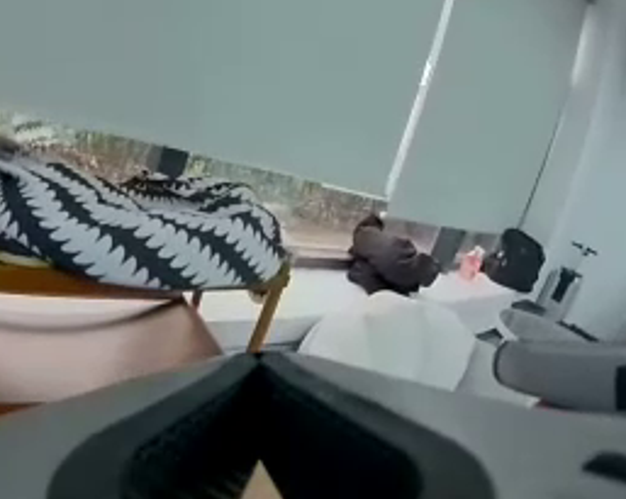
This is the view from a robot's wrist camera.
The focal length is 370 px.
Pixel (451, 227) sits 189.0 cm from the camera.
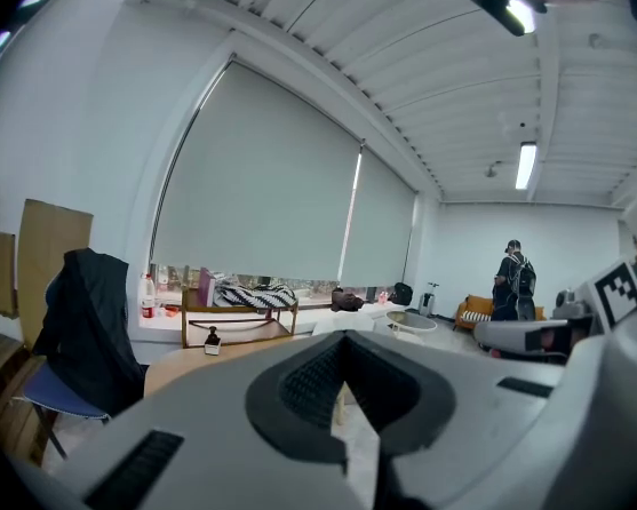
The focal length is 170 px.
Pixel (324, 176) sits 169.0 cm from the camera.
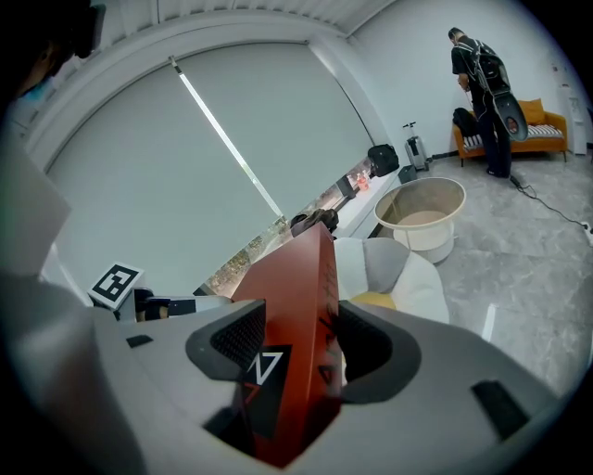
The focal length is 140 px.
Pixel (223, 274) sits 105.2 cm from the camera.
